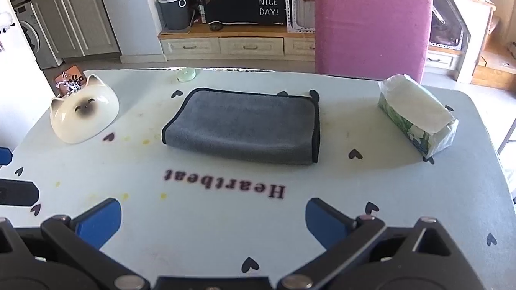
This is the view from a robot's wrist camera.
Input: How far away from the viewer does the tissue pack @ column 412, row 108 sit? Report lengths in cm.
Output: I'd say 45.0 cm.
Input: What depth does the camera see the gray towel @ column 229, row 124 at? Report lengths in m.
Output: Approximately 0.581 m.
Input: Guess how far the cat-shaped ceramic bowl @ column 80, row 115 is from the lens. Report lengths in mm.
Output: Roughly 595 mm from the viewpoint.
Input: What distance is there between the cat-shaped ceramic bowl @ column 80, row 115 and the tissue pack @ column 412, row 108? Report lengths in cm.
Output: ~69.8 cm
